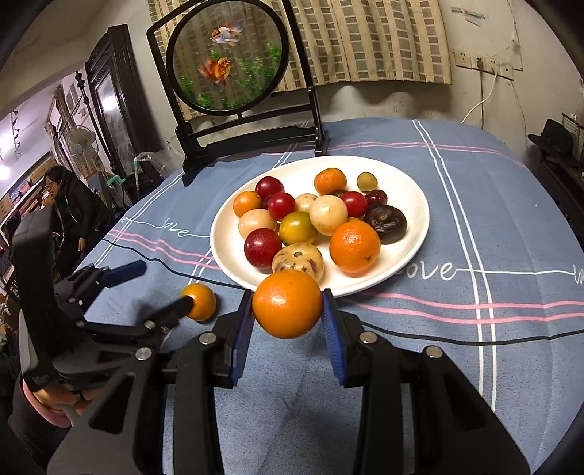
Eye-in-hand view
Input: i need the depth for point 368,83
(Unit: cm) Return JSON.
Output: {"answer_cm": 78.7}
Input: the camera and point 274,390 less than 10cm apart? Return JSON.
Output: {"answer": false}
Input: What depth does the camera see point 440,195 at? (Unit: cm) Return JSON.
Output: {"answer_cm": 24.2}
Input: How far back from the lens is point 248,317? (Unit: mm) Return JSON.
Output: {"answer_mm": 100}
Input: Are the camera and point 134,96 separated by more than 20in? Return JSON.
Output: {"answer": true}
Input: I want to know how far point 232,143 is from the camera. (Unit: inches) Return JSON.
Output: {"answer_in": 19.4}
